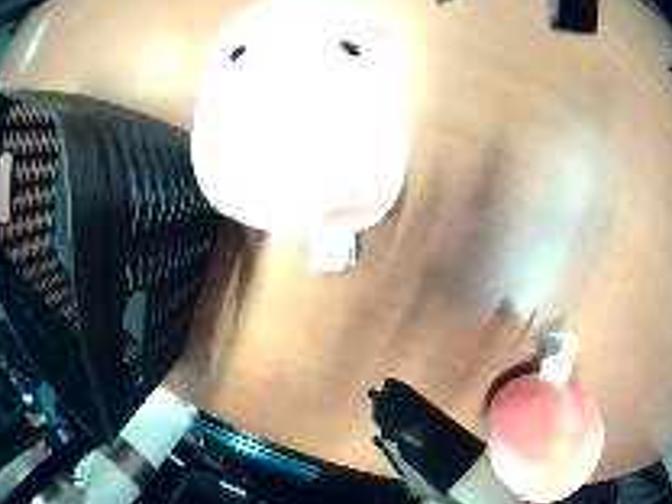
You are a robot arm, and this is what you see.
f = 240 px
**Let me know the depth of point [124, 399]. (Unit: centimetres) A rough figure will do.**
About 12 centimetres.

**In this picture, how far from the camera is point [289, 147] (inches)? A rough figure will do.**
About 4 inches.

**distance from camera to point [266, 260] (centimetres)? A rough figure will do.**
About 20 centimetres.

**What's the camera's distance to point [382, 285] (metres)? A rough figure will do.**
About 0.19 metres.

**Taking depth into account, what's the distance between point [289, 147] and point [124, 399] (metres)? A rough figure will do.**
About 0.22 metres.

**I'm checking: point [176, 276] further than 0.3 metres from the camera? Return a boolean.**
False

